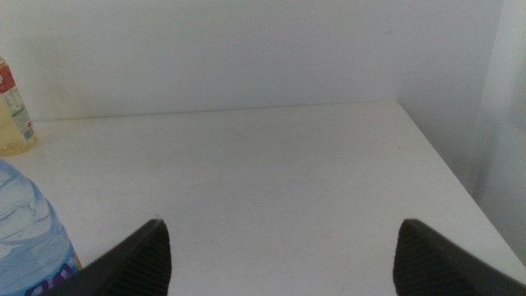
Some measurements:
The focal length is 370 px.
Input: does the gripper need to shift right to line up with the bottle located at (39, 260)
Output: no
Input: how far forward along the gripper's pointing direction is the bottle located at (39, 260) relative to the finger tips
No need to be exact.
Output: around 4 inches
